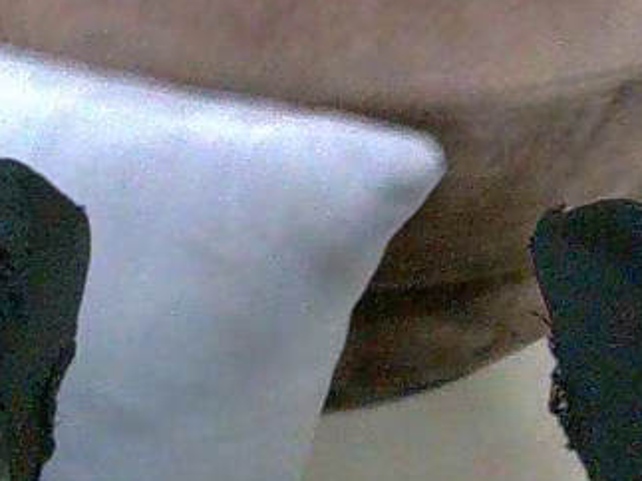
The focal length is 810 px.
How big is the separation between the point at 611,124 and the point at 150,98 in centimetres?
20.5

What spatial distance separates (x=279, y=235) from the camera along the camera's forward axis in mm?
245

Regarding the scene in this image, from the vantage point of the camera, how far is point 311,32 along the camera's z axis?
0.977 feet

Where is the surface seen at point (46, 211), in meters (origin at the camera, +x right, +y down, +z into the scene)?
(-0.031, -0.003, 0.088)

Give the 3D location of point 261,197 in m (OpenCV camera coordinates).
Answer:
(-0.018, -0.013, 0.243)

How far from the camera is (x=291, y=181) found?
243mm

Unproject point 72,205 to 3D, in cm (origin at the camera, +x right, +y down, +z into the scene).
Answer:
(-3.1, -0.4, 9.8)

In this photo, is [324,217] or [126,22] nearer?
[324,217]

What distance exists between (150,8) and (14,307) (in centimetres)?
24.4

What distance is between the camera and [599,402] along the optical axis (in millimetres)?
94

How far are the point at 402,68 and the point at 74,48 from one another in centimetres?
12.6

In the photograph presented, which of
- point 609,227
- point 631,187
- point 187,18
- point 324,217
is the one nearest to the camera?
point 609,227

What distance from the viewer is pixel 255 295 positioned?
0.252m

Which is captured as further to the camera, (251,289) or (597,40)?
(597,40)

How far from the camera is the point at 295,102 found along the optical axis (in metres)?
0.302

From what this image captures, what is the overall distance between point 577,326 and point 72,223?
0.061m

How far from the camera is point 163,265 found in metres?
0.247

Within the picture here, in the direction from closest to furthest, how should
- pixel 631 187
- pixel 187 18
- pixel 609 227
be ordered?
pixel 609 227 → pixel 187 18 → pixel 631 187

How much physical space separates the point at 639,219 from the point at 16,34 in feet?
0.883

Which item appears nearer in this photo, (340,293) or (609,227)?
(609,227)

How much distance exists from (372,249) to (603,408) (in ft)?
0.535

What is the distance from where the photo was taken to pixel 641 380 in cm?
8.5

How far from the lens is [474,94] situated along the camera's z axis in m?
0.315
